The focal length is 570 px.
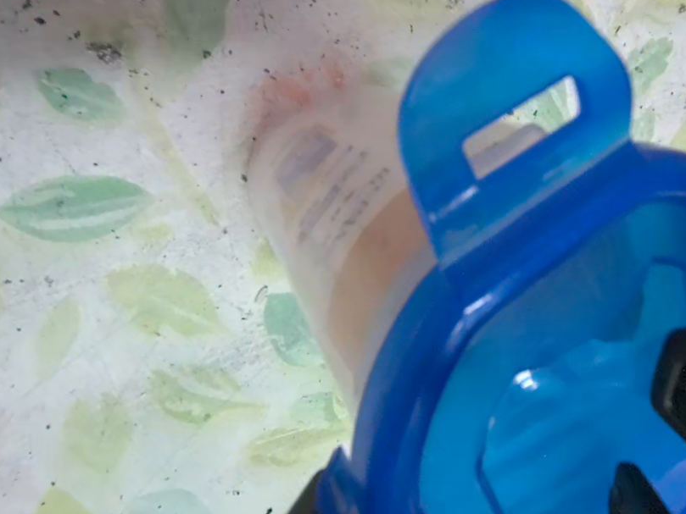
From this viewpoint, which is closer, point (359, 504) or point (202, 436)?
point (359, 504)

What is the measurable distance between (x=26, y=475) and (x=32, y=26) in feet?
0.435

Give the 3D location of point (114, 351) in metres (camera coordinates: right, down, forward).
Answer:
(-0.070, 0.027, 0.215)

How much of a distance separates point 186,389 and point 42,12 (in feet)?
0.400

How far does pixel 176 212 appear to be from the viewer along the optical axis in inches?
8.07

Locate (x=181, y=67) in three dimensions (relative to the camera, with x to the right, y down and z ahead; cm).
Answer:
(-4.8, -5.6, 19.0)

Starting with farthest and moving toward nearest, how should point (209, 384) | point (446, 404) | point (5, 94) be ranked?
point (209, 384), point (5, 94), point (446, 404)

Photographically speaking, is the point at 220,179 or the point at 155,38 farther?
the point at 220,179

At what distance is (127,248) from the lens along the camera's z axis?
0.672 feet

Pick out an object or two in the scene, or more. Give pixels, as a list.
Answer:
- clear cup (321, 215)

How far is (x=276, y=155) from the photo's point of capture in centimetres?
19.5

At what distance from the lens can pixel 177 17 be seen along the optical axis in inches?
7.26

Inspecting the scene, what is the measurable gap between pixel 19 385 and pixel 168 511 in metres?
0.070

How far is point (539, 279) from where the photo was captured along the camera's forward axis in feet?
0.269

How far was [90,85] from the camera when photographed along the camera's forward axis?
0.608 ft

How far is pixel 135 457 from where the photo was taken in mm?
231

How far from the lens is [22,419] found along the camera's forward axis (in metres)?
0.215

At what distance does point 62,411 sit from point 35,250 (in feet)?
0.170
